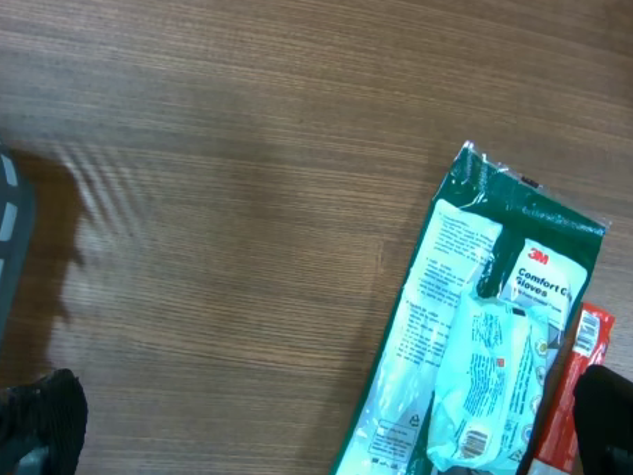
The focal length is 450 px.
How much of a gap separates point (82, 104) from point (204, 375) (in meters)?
0.20

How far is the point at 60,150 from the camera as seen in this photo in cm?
30.9

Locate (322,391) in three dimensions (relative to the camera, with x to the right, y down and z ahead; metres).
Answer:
(0.004, 0.107, 0.314)

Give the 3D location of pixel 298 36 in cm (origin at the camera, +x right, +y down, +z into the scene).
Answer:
(-1.3, -14.9, 33.2)

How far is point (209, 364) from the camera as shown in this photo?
12.11 inches

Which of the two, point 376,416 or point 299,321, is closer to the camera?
point 376,416

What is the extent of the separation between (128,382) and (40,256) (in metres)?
0.10

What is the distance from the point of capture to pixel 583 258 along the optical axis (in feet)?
1.07

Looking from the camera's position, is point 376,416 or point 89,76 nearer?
point 376,416

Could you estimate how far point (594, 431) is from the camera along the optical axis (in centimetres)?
8.3

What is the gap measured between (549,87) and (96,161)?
1.130 ft

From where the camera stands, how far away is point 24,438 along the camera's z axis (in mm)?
74

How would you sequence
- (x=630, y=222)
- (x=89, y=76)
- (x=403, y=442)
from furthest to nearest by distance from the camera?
(x=630, y=222), (x=89, y=76), (x=403, y=442)

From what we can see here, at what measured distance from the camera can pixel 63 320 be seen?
30.1 centimetres

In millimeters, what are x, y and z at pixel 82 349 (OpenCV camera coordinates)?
(-152, 73, 301)

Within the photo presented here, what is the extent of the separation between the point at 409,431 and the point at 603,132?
280 mm

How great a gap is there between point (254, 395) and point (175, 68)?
0.769 ft

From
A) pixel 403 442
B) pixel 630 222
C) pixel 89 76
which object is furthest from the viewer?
pixel 630 222

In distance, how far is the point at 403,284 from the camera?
0.31 m

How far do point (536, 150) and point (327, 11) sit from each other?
19.4 cm

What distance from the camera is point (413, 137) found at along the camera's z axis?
13.16 inches

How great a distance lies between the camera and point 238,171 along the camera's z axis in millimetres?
320
